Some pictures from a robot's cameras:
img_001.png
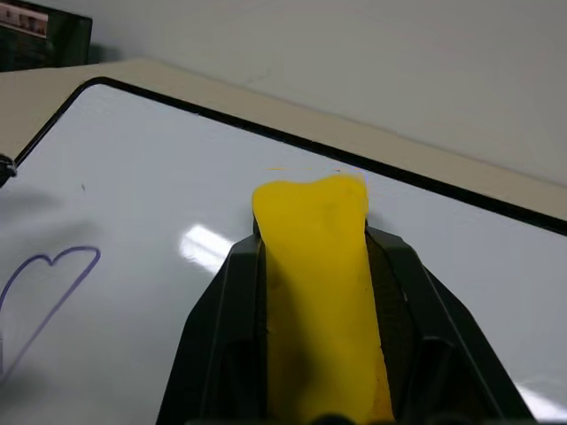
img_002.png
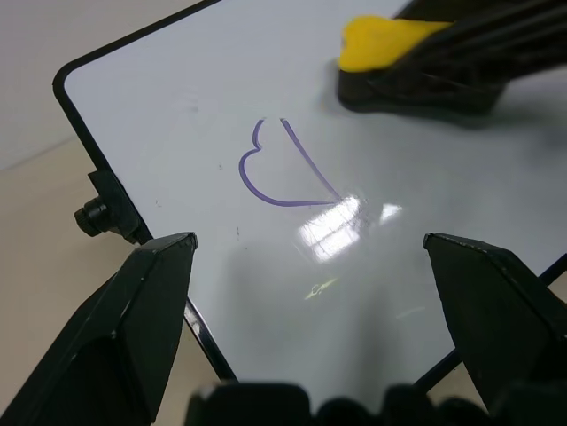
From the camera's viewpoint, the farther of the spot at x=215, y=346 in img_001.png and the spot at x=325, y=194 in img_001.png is the spot at x=325, y=194 in img_001.png.
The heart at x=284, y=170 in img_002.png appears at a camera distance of 6.0 in.
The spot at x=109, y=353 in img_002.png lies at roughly 2.3 in from the camera.
